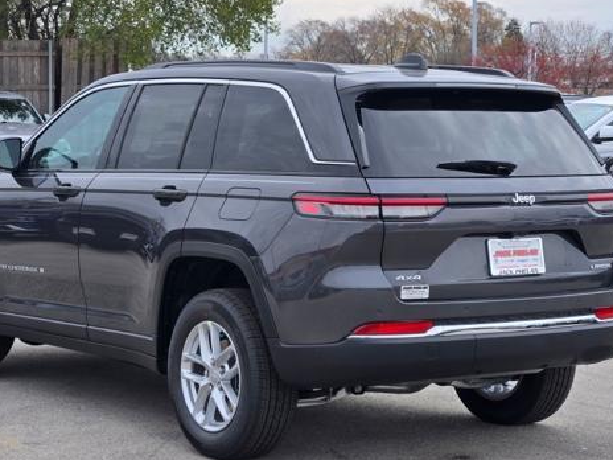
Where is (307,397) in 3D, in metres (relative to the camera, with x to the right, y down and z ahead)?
(0.00, 0.76, 6.54)

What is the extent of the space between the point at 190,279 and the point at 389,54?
4714 cm

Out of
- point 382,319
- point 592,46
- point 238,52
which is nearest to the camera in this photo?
point 382,319

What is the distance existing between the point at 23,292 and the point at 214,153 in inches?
66.1

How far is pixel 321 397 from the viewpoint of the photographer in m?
6.49

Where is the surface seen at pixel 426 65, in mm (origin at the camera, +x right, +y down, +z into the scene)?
(569, -784, 6879)

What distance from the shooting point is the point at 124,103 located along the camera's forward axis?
743 cm

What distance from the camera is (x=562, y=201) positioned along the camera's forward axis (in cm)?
648

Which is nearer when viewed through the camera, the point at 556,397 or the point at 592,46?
the point at 556,397

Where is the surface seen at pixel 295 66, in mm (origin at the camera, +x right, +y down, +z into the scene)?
(-52, -758, 6695)

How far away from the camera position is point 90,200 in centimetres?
732

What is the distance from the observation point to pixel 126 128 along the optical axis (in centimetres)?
738

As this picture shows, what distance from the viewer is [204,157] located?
6812 millimetres

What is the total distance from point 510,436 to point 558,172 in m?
1.42

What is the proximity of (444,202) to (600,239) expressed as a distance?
979mm

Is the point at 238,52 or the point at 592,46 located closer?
the point at 238,52

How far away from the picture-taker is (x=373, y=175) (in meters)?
6.04

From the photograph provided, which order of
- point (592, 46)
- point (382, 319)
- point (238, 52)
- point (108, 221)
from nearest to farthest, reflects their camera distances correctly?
point (382, 319)
point (108, 221)
point (238, 52)
point (592, 46)

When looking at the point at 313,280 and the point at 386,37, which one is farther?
the point at 386,37

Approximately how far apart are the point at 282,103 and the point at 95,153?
4.74 ft

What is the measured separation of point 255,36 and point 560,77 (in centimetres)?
1523

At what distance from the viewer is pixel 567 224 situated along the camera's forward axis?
6484 millimetres

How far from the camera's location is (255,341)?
6.25m
